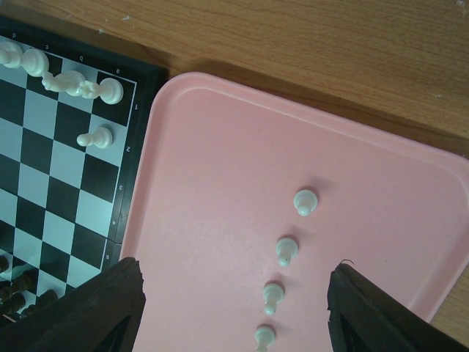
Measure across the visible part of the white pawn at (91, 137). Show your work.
Physical size ~ 2.5 cm
Endpoints: (77, 137), (112, 137)
Size in the image = 112 - 77 = 35 px
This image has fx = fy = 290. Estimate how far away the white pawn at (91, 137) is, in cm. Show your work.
Distance from the camera = focal length * physical size / size in the image = 290 * 2.5 / 35 = 20.7 cm
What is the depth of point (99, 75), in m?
0.205
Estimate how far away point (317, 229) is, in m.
0.199
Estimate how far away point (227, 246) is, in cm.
22.1
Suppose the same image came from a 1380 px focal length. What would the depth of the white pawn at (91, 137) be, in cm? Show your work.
Distance from the camera = focal length * physical size / size in the image = 1380 * 2.5 / 35 = 98.6 cm
